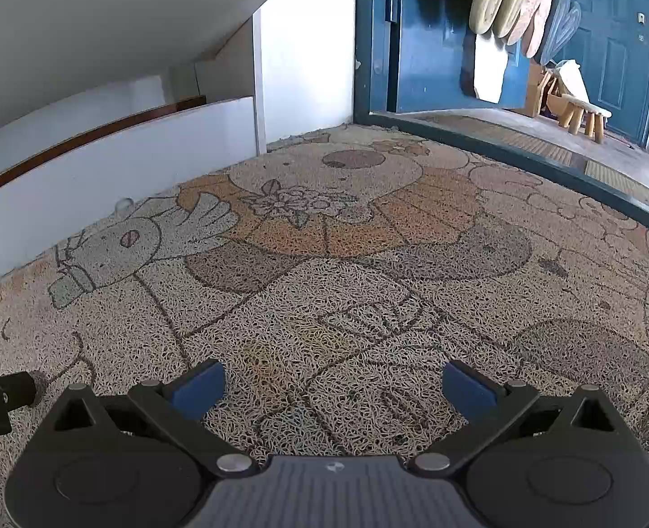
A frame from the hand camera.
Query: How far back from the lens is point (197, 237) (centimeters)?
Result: I'd say 24.7 centimeters.
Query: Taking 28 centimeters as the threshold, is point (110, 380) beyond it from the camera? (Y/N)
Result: N
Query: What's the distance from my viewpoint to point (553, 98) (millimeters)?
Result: It's roughly 1344 millimeters from the lens.
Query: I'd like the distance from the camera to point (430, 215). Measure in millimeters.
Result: Somewhere near 270 millimeters.
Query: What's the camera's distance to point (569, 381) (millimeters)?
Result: Approximately 132 millimeters.
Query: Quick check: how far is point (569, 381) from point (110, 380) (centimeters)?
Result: Looks like 23.6 centimeters.
